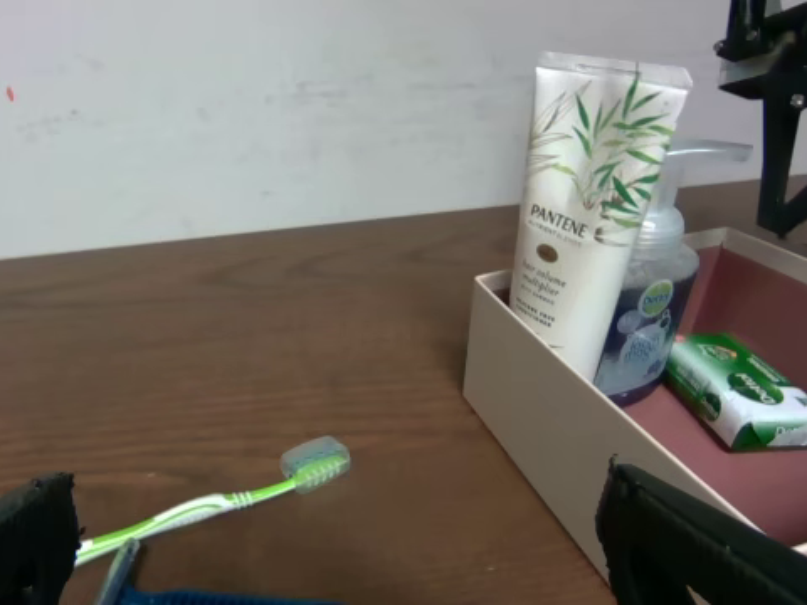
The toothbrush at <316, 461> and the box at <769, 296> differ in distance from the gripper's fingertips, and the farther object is the box.
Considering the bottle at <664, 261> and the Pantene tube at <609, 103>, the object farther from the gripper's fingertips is the bottle.
